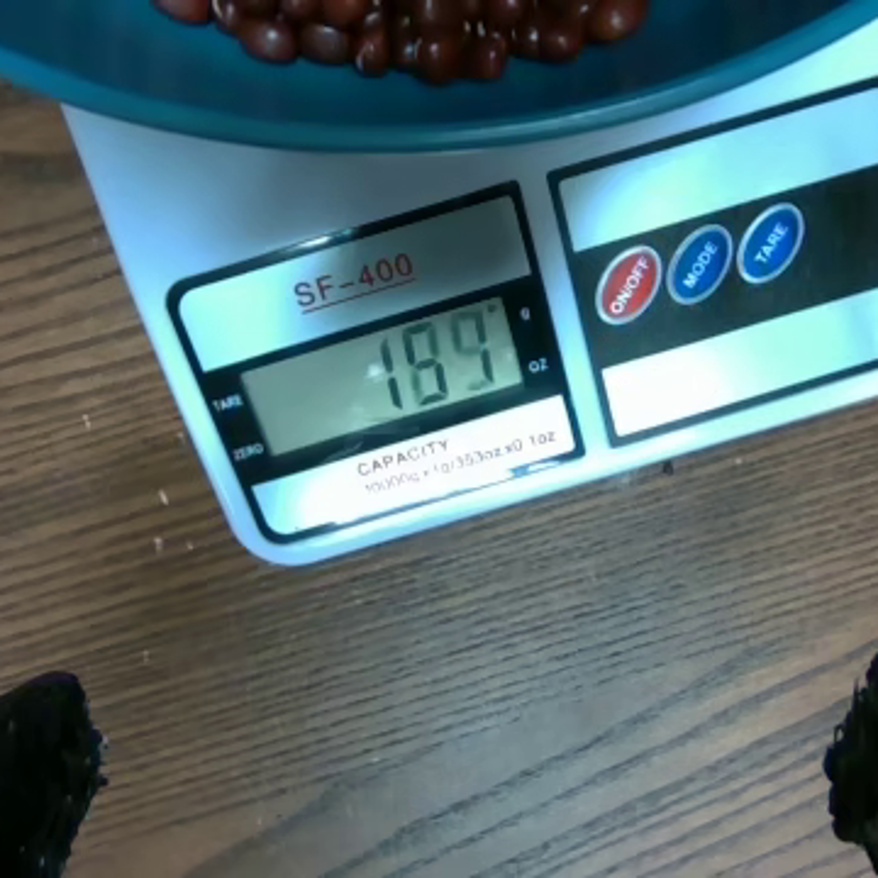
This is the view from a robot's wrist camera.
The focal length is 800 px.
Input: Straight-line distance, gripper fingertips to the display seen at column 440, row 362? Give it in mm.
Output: Measured at the fingertips, my distance to the display seen at column 440, row 362 is 78 millimetres.
